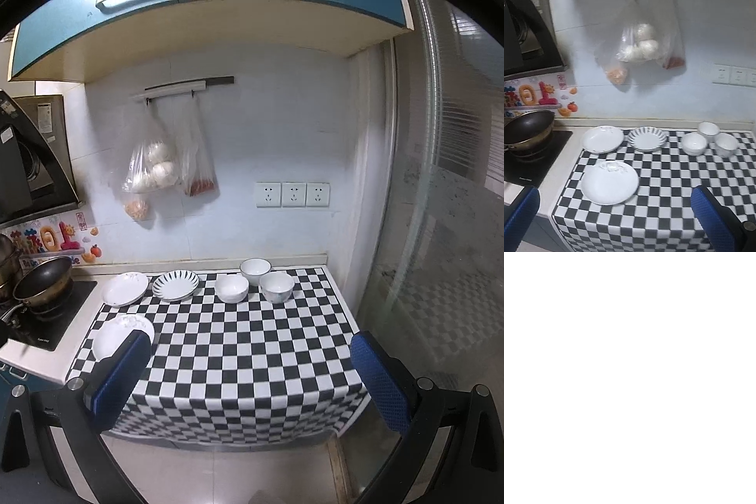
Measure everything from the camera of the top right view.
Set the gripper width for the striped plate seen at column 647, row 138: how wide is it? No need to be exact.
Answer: Roughly 7 in.
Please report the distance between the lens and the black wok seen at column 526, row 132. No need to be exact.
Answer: Somewhere near 36 in.
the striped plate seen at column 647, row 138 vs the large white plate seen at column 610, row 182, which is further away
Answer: It would be the striped plate.
